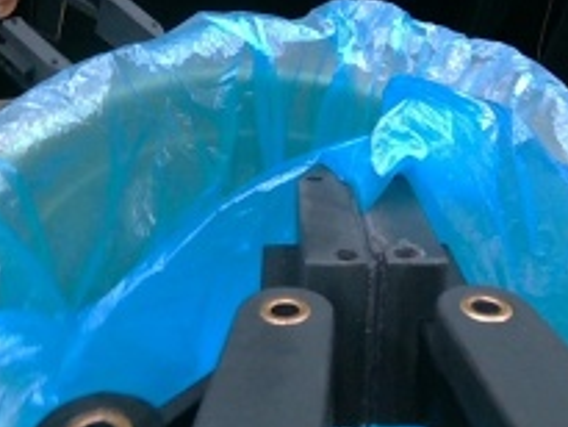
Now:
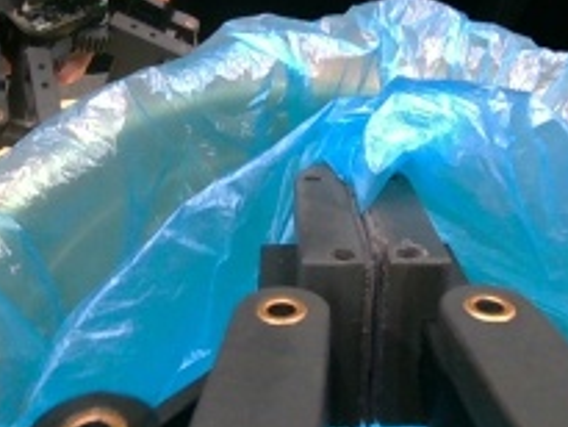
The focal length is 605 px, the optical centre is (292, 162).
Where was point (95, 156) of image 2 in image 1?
[83, 115]
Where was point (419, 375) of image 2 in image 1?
on the gripper
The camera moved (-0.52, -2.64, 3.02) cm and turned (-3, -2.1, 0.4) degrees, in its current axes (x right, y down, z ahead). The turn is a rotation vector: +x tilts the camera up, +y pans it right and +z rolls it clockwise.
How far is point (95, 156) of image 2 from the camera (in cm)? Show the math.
Same point in image 1: (83, 115)
Lens distortion: small
Corrected for the turn = (83, 115) rotated by (3, 2.1, -0.4) degrees = (106, 85)
Shift in y = 85 - 156 = -71 px
Pixels from centre = 85 - 162 = -77 px
Depth = (focal length · move down - pixels from centre · move ahead) / shift = (605 · (-2.64) - (-77) · 3.02) / (-71) = (-1597.2 - (-232.54)) / (-71) = -1364.66 / (-71) = 19.2 cm
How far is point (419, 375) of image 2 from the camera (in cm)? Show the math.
Same point in image 1: it moves with the camera, so can't triangulate
Estimated depth ≈ 8.1 cm
